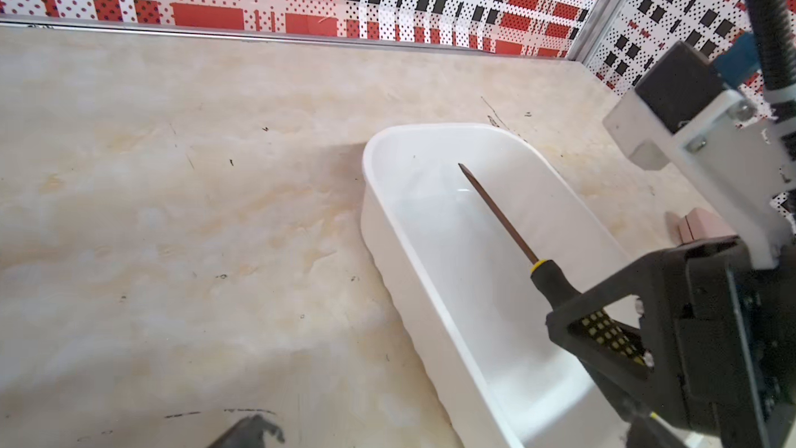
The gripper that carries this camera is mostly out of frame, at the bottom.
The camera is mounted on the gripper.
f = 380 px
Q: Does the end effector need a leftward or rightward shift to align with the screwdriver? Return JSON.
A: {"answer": "right"}
